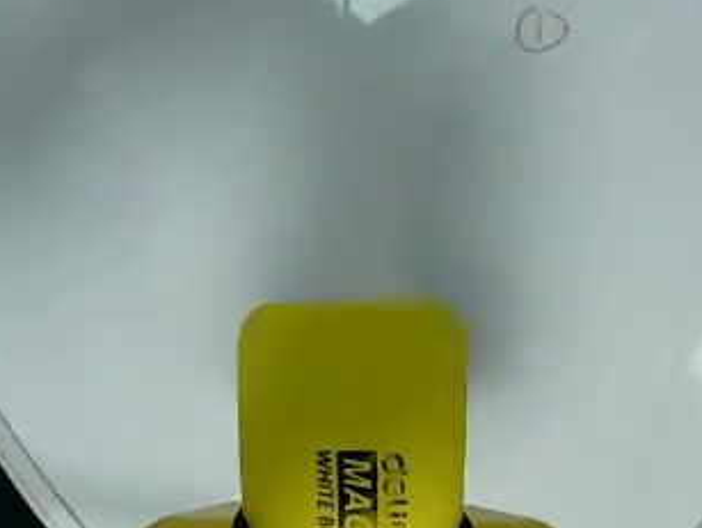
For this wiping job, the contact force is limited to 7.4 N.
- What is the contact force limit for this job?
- 7.4 N
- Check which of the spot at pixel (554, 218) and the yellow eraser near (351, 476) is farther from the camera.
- The spot at pixel (554, 218).
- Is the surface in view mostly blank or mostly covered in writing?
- Mostly blank
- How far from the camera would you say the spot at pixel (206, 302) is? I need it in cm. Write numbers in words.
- Nineteen centimetres.
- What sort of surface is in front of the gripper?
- A smooth, shiny whiteboard-like surface
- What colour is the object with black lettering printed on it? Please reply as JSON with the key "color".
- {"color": "yellow"}
